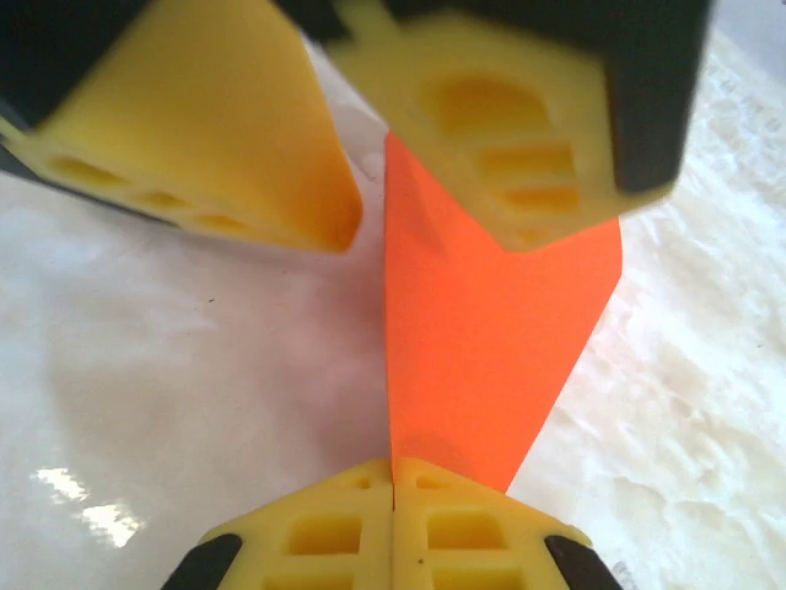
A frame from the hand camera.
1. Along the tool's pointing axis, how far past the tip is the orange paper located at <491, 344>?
2.0 in
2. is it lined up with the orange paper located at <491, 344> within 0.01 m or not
no
